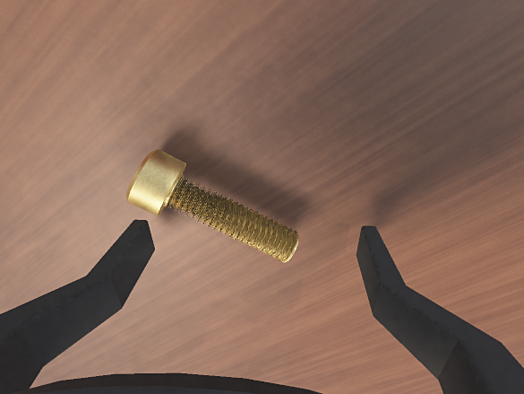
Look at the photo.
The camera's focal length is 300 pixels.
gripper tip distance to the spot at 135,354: 4 inches
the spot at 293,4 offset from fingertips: right by 0 inches, up by 3 inches, forward by 0 inches
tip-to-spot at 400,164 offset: right by 2 inches, up by 1 inch, forward by 0 inches
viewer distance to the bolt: 4 inches
